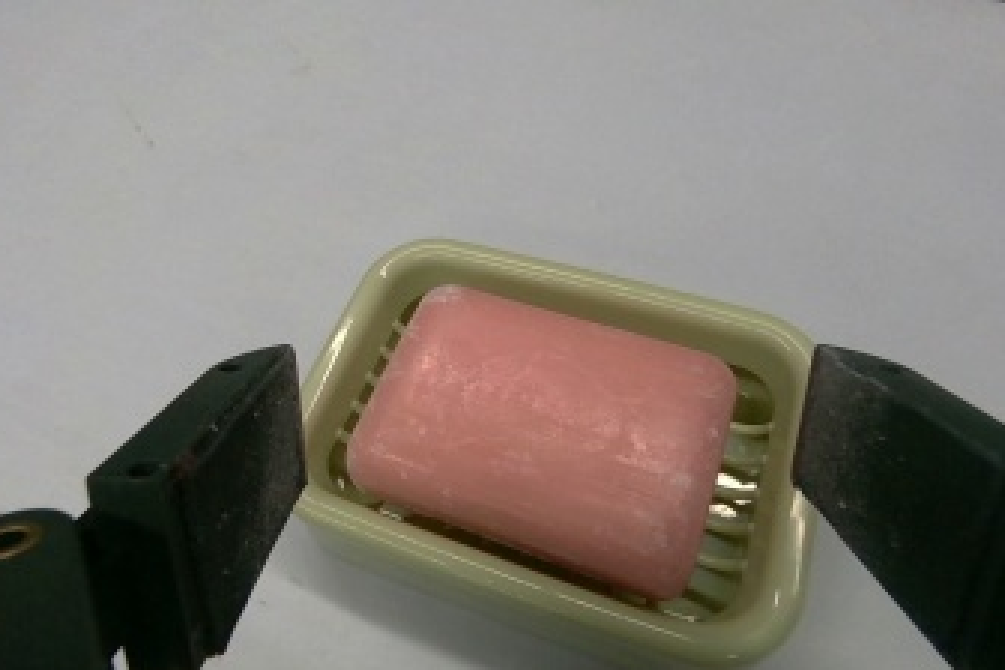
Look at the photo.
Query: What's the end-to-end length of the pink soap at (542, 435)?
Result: 7.4cm
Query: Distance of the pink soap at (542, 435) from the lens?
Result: 13.7cm
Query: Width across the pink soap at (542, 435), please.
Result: 5.2cm
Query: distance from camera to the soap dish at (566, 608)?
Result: 13.0cm
